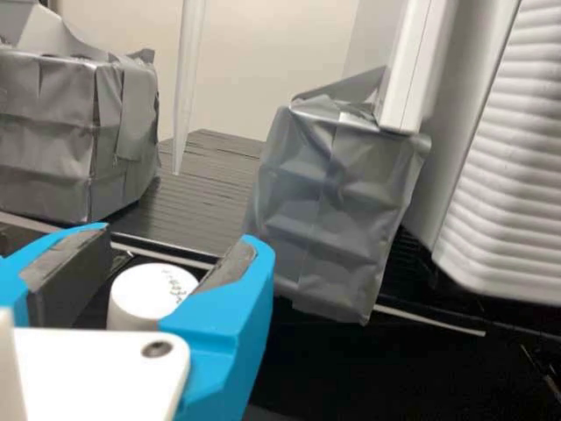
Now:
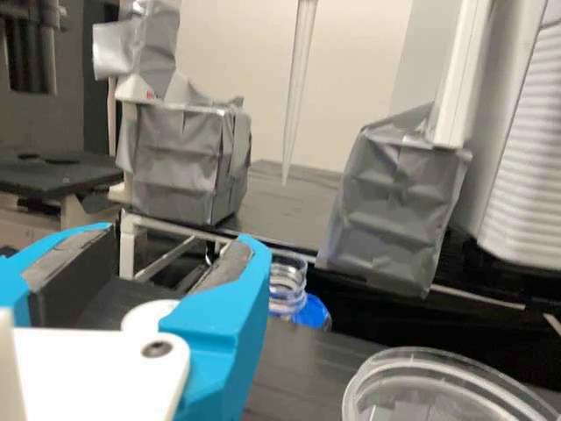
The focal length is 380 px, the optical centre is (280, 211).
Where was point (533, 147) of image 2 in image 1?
[514, 135]
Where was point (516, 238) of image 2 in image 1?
[484, 261]
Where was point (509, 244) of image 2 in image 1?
[474, 267]
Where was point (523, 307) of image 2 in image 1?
[483, 333]
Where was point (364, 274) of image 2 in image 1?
[288, 295]
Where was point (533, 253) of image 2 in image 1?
[504, 282]
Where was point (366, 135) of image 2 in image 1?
[291, 109]
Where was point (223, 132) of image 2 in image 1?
[98, 95]
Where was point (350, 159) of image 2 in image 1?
[268, 142]
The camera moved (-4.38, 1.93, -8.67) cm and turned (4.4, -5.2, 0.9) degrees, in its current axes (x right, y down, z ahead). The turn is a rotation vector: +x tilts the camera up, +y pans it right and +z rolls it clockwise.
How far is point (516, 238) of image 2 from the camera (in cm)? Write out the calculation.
Same point in image 1: (484, 261)
Lens distortion: small
With the camera's turn undone = (484, 261) rotated by (-4.4, 5.2, -0.9) degrees = (535, 291)
Parallax in y = 291 - 238 = 53 px
Pixels from centre = 291 - 211 = 80 px
Depth = (focal length × move down - pixels from centre × move ahead) / parallax = (380 × 1.93 - 80 × (-8.67)) / 53 = (733.4 - (-693.6)) / 53 = 1427 / 53 = 26.9 cm
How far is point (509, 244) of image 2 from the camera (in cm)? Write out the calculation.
Same point in image 1: (474, 267)
Lens distortion: small
With the camera's turn undone = (474, 267) rotated by (-4.4, 5.2, -0.9) degrees = (524, 298)
Parallax in y = 298 - 244 = 54 px
Pixels from centre = 298 - 211 = 87 px
Depth = (focal length × move down - pixels from centre × move ahead) / parallax = (380 × 1.93 - 87 × (-8.67)) / 54 = (733.4 - (-754.29)) / 54 = 1487.69 / 54 = 27.5 cm
